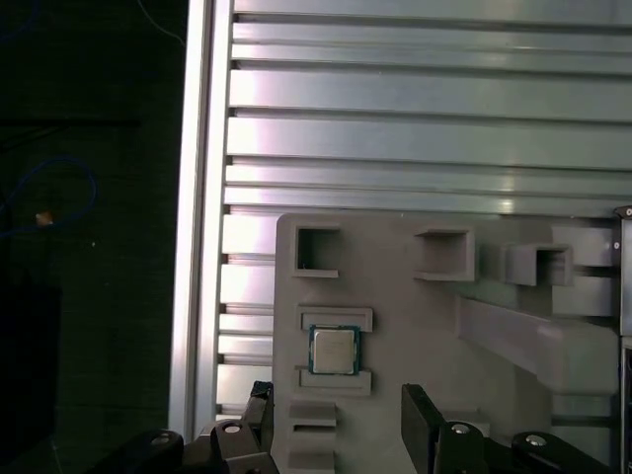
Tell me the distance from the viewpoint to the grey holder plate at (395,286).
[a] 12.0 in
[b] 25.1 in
a
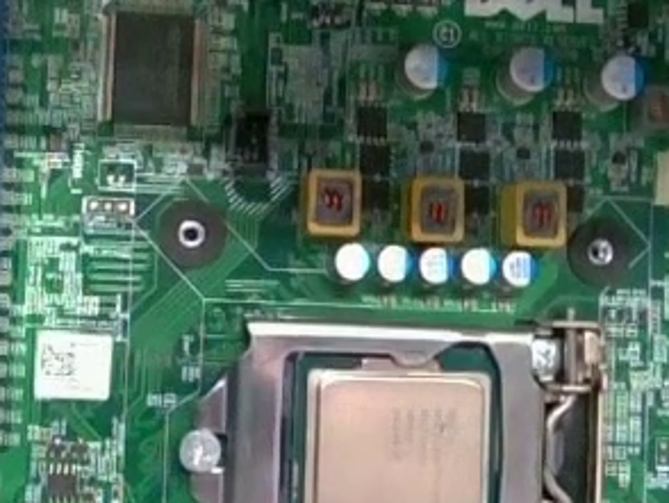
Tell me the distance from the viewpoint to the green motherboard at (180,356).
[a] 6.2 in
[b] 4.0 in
a
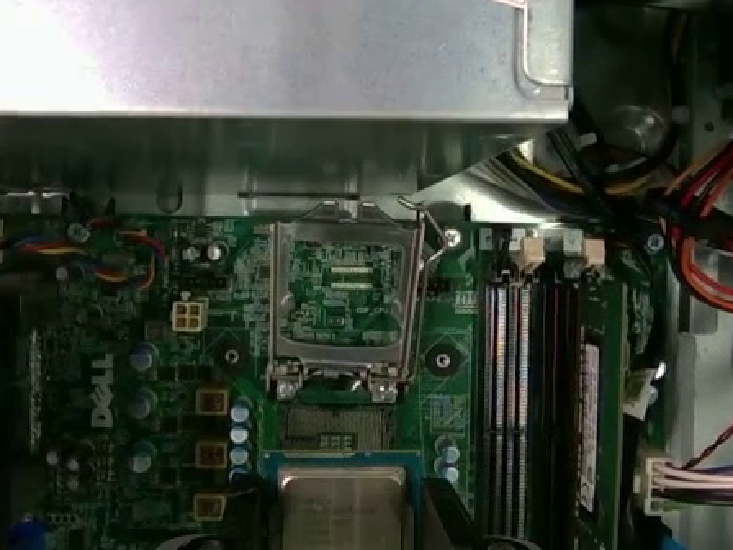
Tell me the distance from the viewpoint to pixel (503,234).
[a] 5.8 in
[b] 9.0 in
b
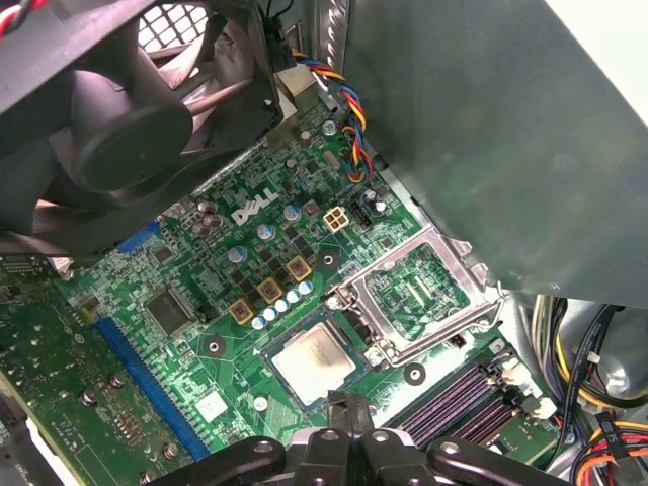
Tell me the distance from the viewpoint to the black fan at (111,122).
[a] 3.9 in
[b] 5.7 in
a
